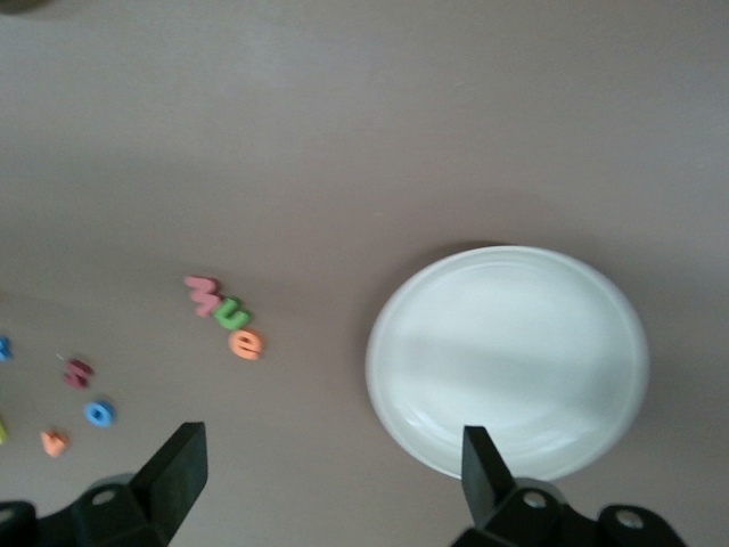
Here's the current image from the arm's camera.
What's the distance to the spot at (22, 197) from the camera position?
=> 15.2 inches
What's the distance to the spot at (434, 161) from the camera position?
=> 12.6 inches
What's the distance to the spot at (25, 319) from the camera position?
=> 16.5 inches
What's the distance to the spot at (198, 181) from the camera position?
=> 14.0 inches
